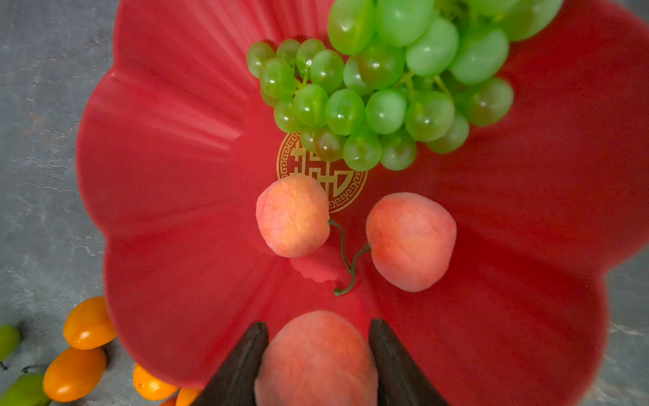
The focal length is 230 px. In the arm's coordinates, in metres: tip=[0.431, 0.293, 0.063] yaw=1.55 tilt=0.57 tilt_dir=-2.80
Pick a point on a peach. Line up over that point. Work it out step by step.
Peach: pixel (316, 369)
Where the gripper would land: (318, 332)
Offset right in the picture ≈ 0.004 m
Offset up in the picture ≈ -0.001 m
Picture right, in the arm's axes = (cos(yaw), sin(yaw)) = (cos(1.55), sin(1.55)) = (0.021, 1.000)
Picture up, in the arm's axes = (-sin(yaw), cos(yaw)) = (-1.000, 0.021)
Move = offset right · picture right + offset up · picture up = 0.004 · (0.021, 1.000) + (-0.001) · (-1.000, 0.021) = (0.001, 0.004) m
New position = tip + move = (0.431, 0.293) + (0.001, 0.004) = (0.432, 0.297) m
Length of the move = √(0.001² + 0.004²) = 0.004 m
Lined up before the move (within 0.02 m)? 0.004 < 0.02, so yes
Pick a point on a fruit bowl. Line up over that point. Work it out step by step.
Fruit bowl: pixel (176, 176)
Where the gripper would land: (318, 332)
Offset right in the picture ≈ -0.100 m
Offset up in the picture ≈ 0.068 m
Picture right, in the arm's axes = (cos(yaw), sin(yaw)) = (cos(1.55), sin(1.55)) = (0.021, 1.000)
Picture up, in the arm's axes = (-sin(yaw), cos(yaw)) = (-1.000, 0.021)
Move = offset right · picture right + offset up · picture up = -0.100 · (0.021, 1.000) + 0.068 · (-1.000, 0.021) = (-0.070, -0.099) m
New position = tip + move = (0.431, 0.293) + (-0.070, -0.099) = (0.361, 0.194) m
Length of the move = √((-0.070)² + (-0.099)²) = 0.121 m
Lined up before the move (within 0.02 m)? 0.121 ≥ 0.02, so no
